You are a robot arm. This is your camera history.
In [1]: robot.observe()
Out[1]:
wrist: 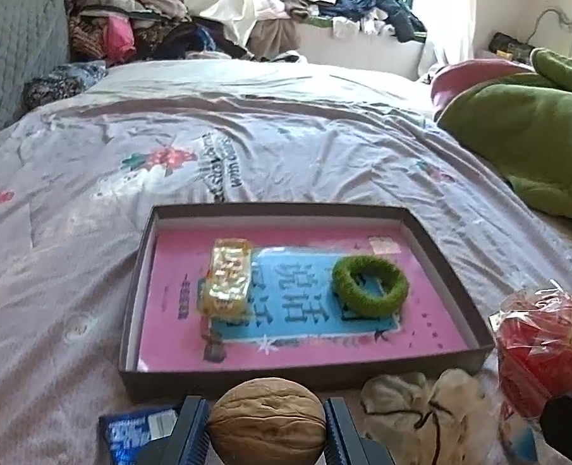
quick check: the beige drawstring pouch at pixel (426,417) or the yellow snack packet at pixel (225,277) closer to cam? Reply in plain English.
the beige drawstring pouch

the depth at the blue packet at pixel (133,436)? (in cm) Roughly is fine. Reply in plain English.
20 centimetres from the camera.

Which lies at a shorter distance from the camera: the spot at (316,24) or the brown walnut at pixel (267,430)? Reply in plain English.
The nearer one is the brown walnut at pixel (267,430).

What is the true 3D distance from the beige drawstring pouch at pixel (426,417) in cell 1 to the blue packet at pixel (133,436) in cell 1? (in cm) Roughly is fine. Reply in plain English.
roughly 18 centimetres

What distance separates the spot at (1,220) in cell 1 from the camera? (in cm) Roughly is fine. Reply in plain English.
I'd say 41 centimetres.

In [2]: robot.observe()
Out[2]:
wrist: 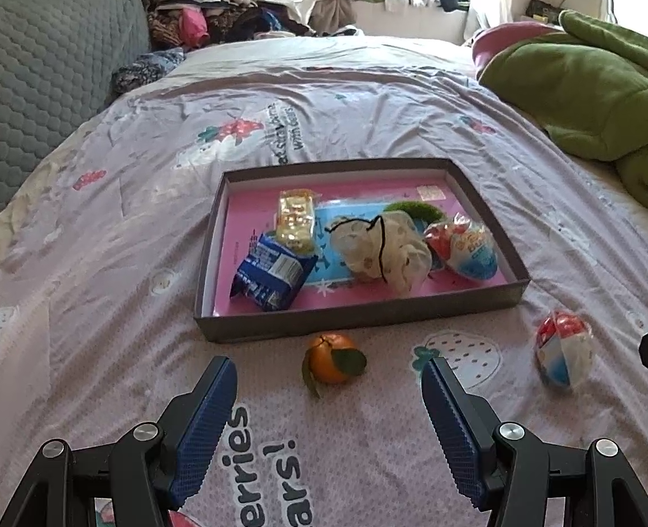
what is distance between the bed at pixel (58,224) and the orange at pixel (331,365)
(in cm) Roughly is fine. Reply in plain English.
It comes to 44 centimetres.

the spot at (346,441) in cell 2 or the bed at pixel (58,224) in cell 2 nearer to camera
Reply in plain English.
The nearer one is the spot at (346,441) in cell 2.

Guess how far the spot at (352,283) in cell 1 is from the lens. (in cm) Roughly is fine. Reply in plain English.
Roughly 34 centimetres from the viewpoint.

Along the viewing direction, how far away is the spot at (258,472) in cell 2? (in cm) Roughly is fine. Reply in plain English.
I'd say 20 centimetres.

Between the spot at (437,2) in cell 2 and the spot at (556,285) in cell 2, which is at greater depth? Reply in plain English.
The spot at (437,2) in cell 2 is deeper.

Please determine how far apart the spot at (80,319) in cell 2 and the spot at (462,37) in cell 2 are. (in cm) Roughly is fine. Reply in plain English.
Roughly 315 centimetres in a straight line.

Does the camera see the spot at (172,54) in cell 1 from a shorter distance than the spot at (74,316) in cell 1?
Nope

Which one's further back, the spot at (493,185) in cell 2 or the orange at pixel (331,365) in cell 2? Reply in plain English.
Looks like the spot at (493,185) in cell 2.

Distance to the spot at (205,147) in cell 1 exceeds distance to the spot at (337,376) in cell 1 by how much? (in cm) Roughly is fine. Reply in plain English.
The spot at (205,147) in cell 1 sits 36 centimetres further back.

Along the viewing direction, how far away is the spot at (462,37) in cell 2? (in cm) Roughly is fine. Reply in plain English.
About 229 centimetres from the camera.

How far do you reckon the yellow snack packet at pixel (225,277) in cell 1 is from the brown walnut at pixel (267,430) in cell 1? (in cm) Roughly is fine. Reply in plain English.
I get 24 centimetres.

